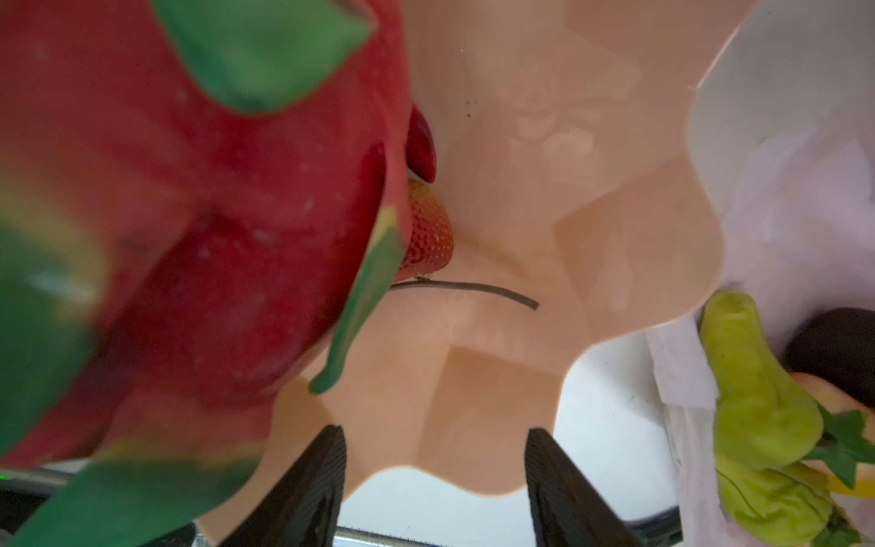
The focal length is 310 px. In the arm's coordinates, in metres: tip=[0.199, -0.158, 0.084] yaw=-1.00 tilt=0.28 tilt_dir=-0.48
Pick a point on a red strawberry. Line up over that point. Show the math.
Red strawberry: pixel (429, 251)
Spot straight below the gripper: (411, 355)
Gap right in the picture ≈ 0.005 m
Gap up in the picture ≈ 0.050 m
Picture right, in the arm's axes = (cos(yaw), sin(yaw)) = (cos(-1.00), sin(-1.00)) = (0.540, -0.841)
Picture up, in the arm's axes = (-sin(yaw), cos(yaw)) = (0.841, 0.540)
Move = gap right × picture right + gap up × picture up = 0.005 × (0.540, -0.841) + 0.050 × (0.841, 0.540) = (0.045, 0.023) m
New position = tip + move = (0.199, -0.158) + (0.045, 0.023) = (0.244, -0.135) m
Distance to move = √(0.045² + 0.023²) = 0.051 m
Lined up before moving (within 0.02 m)? 0.051 ≥ 0.02, so no
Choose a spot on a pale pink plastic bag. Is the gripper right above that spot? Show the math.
Pale pink plastic bag: pixel (797, 226)
Spot straight below the gripper: (411, 355)
Gap right in the picture ≈ 0.249 m
Gap up in the picture ≈ 0.040 m
Picture right, in the arm's axes = (cos(yaw), sin(yaw)) = (cos(-1.00), sin(-1.00)) = (0.540, -0.841)
Picture up, in the arm's axes = (-sin(yaw), cos(yaw)) = (0.841, 0.540)
Move = gap right × picture right + gap up × picture up = 0.249 × (0.540, -0.841) + 0.040 × (0.841, 0.540) = (0.168, -0.188) m
New position = tip + move = (0.199, -0.158) + (0.168, -0.188) = (0.367, -0.346) m
Distance to move = √(0.168² + (-0.188)²) = 0.252 m
Lined up (within 0.02 m)? 0.252 ≥ 0.02, so no
